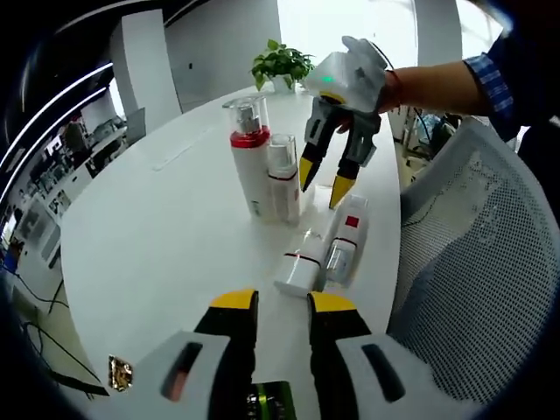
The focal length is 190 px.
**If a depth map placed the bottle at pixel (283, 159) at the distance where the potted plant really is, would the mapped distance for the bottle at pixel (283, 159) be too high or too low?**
too high

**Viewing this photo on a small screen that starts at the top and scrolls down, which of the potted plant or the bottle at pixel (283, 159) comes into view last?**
the bottle

